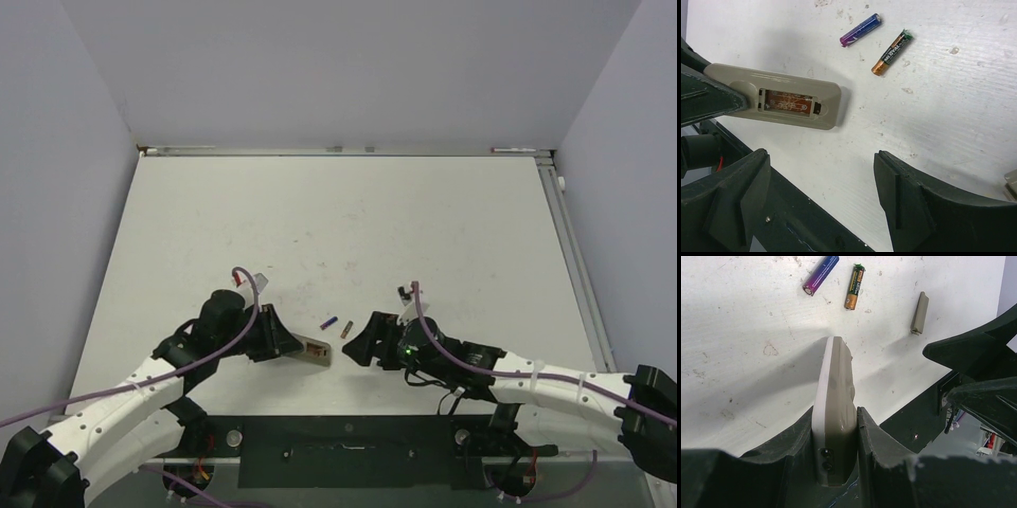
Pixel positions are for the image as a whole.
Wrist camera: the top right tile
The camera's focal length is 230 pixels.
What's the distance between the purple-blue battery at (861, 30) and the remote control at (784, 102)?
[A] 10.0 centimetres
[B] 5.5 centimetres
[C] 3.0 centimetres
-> [A]
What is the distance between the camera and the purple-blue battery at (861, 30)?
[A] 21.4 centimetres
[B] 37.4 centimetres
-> [A]
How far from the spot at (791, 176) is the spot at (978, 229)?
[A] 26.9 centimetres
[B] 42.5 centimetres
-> [A]
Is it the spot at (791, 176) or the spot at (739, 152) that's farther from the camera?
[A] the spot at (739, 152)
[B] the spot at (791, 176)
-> [A]
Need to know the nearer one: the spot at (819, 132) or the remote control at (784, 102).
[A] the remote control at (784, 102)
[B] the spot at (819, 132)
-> [A]
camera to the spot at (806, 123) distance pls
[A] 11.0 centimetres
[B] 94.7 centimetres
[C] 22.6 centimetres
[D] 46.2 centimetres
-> [C]
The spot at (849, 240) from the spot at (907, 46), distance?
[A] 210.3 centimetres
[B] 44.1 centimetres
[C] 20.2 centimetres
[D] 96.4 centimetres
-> [C]
